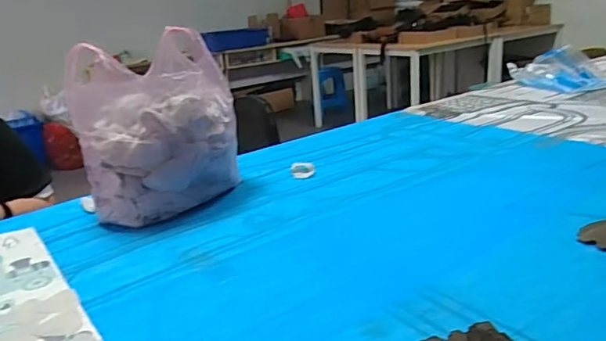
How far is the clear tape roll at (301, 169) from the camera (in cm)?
114.7
